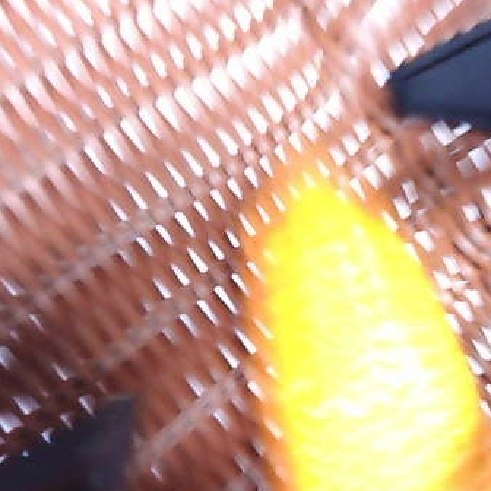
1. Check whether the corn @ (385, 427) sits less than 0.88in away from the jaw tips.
no
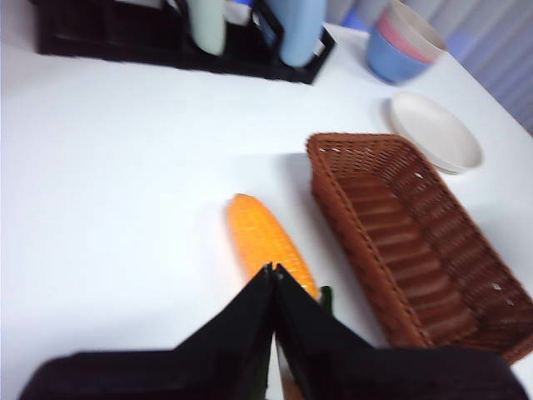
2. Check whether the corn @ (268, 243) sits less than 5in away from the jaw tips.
no
